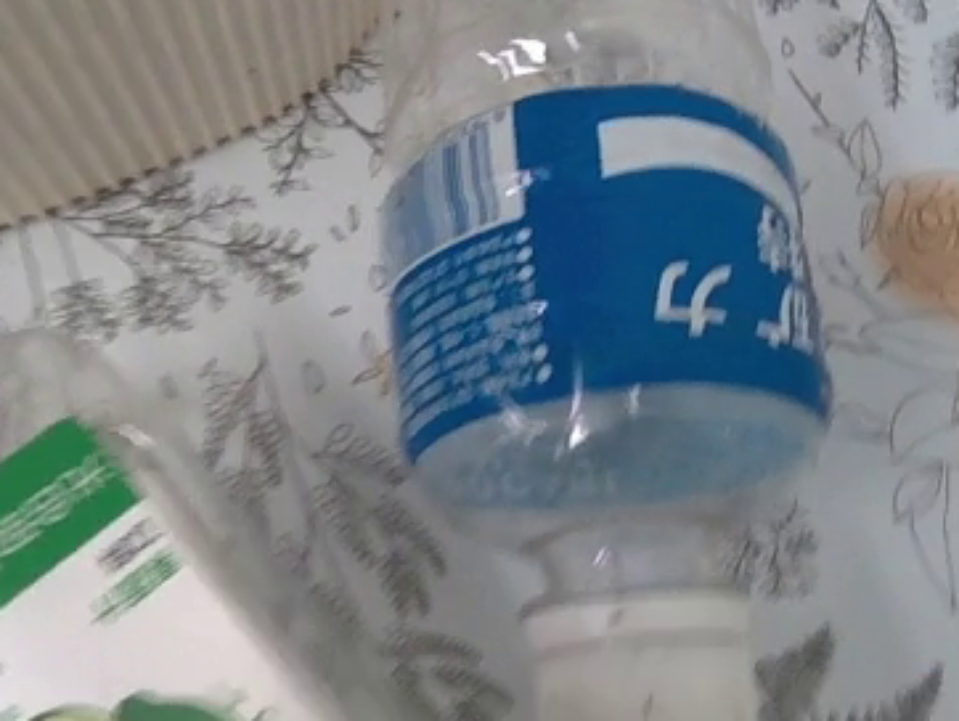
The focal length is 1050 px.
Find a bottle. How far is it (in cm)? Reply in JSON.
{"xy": [610, 367], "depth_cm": 13.0}
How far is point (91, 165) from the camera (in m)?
0.201
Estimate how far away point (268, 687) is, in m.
0.140
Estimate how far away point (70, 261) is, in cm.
20.7
